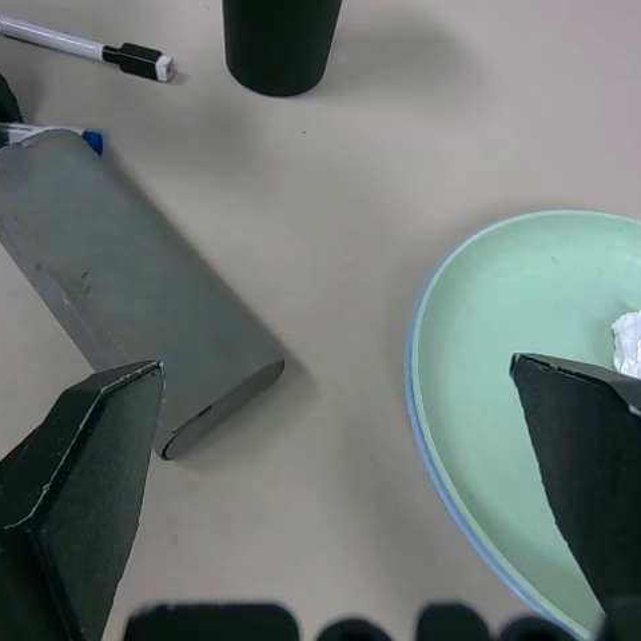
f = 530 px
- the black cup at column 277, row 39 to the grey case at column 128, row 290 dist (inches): 6
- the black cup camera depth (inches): 11
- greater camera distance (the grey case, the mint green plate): mint green plate
